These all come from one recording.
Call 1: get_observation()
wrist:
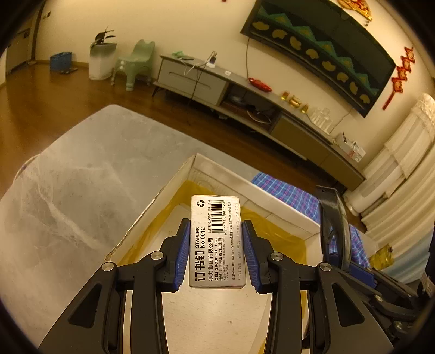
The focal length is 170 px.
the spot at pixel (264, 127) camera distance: 1339 mm
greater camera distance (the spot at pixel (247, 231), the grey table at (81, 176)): the grey table at (81, 176)
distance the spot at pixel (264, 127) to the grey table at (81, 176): 1362 mm
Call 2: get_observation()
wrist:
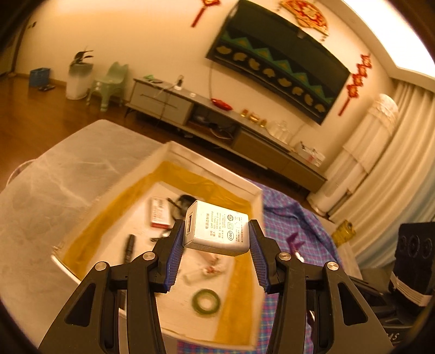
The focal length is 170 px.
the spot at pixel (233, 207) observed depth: 383 mm
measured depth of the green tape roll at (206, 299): 230 mm
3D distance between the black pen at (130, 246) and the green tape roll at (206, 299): 155 mm
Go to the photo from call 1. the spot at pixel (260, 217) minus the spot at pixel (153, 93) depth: -1140 mm
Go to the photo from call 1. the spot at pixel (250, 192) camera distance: 213 mm
